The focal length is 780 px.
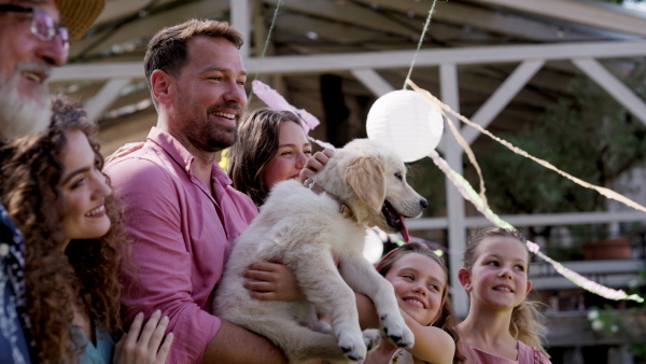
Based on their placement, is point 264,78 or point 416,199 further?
point 264,78

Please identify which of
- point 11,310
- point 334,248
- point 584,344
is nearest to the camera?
point 11,310

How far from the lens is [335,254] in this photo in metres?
2.80

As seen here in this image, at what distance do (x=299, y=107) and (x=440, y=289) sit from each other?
10.4 m

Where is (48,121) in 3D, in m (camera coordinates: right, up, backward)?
(-0.63, 0.14, -1.79)

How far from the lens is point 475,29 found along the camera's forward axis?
9766mm

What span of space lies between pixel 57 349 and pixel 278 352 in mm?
858

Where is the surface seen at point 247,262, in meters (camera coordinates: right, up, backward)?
(-0.25, -0.27, -2.61)

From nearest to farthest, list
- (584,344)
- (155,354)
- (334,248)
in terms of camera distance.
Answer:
(155,354) < (334,248) < (584,344)

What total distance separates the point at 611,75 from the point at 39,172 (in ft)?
23.3

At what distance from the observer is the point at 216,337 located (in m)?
2.33

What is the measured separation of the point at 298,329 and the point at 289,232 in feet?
1.08

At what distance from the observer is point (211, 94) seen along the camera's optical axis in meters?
2.67

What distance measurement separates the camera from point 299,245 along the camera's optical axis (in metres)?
2.64

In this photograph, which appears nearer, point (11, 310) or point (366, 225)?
point (11, 310)

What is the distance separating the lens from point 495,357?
11.8ft

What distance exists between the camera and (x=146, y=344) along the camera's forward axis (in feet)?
7.04

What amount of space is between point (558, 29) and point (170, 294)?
7.65m

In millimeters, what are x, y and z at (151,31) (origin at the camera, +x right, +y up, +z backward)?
(-2107, 1843, -9578)

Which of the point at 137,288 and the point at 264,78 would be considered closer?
the point at 137,288

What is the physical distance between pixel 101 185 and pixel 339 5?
7.65 meters

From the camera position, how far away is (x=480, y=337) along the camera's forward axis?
373cm

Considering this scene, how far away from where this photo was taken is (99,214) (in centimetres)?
201
